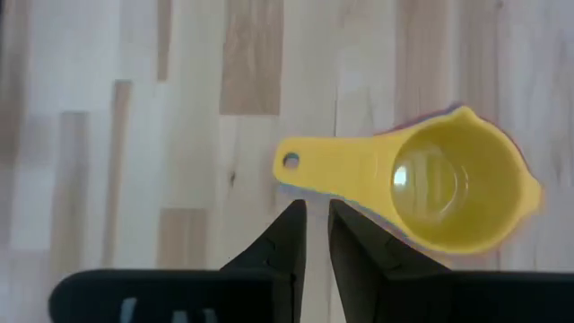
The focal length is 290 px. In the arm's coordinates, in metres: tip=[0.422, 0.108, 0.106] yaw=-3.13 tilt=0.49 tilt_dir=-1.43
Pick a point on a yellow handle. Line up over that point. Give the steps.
Yellow handle: pixel (323, 166)
Spot straight below the gripper: (314, 206)
Offset right in the picture: about 0.005 m
Offset up in the picture: about 0.026 m
Picture right, in the arm's axes = (cos(yaw), sin(yaw)) = (cos(-3.13), sin(-3.13)) = (-1.000, -0.012)
Picture up, in the arm's axes = (-sin(yaw), cos(yaw)) = (0.012, -1.000)
Move = offset right * picture right + offset up * picture up = 0.005 * (-1.000, -0.012) + 0.026 * (0.012, -1.000) = (-0.005, -0.026) m
Target = tip + move = (0.422, 0.108) + (-0.005, -0.026) = (0.417, 0.082) m
Length of the move = sqrt((-0.005)^2 + (-0.026)^2) = 0.026 m
Lined up to begin with (within 0.02 m)? 0.026 >= 0.02, so no
